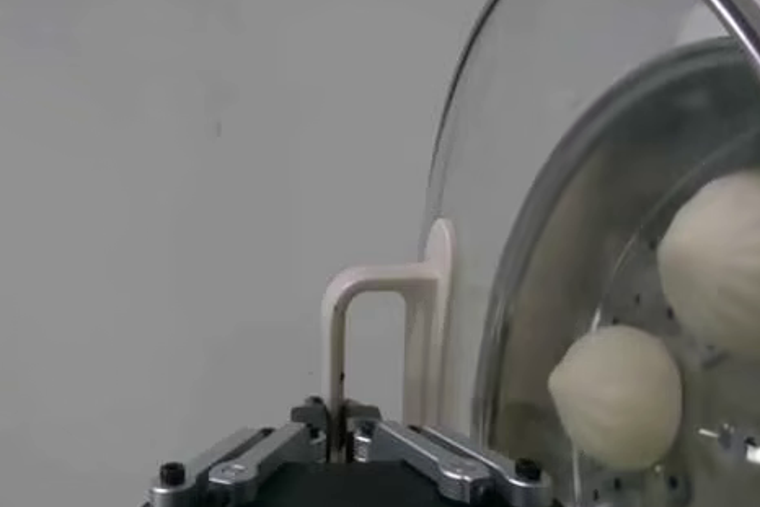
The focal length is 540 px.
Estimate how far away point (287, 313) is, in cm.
55.5
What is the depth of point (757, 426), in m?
0.225
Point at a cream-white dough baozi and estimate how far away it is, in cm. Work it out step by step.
Pixel: (614, 383)
Edges: (589, 334), (653, 462)
Span in pixels = √((653 - 589)² + (462 - 334)²) = 143 px
Real span ≈ 7.2 cm
Depth = focal length × real span / span in pixels = 540 × 7.2 / 143 = 27.2 cm
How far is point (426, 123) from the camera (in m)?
0.534
